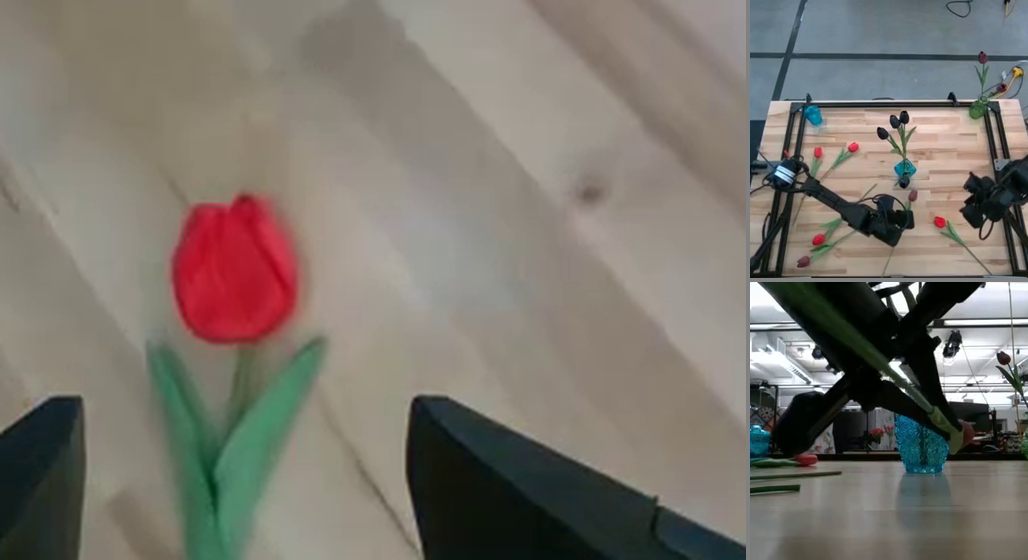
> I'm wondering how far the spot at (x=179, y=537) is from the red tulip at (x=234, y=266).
9.8 centimeters.
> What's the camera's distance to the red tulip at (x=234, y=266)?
26.9 centimeters.
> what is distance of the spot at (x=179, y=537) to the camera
29.3 centimeters.
